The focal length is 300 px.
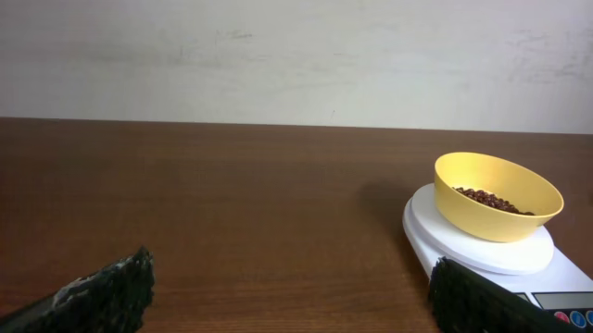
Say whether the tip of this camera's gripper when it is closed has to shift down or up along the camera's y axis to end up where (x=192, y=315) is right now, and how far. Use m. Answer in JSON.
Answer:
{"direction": "down", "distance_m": 0.094}

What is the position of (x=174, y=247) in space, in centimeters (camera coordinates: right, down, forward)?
(-13.2, 8.6, 32.2)

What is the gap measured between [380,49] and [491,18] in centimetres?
20.7

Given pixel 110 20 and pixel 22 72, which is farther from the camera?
pixel 22 72

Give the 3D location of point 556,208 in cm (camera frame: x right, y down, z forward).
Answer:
(24.8, 3.9, 28.4)

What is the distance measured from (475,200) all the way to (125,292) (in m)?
0.37

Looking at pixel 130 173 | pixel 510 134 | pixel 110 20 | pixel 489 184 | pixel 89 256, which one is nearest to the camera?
pixel 89 256

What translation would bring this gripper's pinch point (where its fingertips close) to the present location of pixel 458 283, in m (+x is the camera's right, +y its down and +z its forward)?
(0.047, 0.000, -0.010)

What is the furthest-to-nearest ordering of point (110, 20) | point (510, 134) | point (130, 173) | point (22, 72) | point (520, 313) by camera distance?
point (510, 134) → point (22, 72) → point (110, 20) → point (130, 173) → point (520, 313)

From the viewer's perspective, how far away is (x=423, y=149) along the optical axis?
56.2cm

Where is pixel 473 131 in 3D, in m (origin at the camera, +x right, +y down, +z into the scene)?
(0.387, -0.078, 0.654)

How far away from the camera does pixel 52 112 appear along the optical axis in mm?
586

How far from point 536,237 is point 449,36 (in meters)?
0.40

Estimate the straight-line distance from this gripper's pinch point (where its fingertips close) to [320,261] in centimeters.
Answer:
23.3

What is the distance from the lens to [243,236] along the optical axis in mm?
342

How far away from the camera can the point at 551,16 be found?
0.55 meters

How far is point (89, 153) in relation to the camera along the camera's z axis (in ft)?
1.58

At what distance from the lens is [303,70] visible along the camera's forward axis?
57.3cm

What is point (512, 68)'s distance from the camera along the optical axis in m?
0.59

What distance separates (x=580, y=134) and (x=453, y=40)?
403 millimetres

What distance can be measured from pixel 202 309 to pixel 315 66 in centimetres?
45.8

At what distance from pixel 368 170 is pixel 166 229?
30.6cm

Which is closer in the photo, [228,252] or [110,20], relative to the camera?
[228,252]

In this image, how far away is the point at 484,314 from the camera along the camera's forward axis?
7.4 centimetres

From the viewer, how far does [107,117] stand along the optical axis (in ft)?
1.96

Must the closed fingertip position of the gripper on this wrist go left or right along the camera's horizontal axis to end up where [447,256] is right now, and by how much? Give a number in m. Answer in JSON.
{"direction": "right", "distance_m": 0.151}

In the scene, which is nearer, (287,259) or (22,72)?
(287,259)
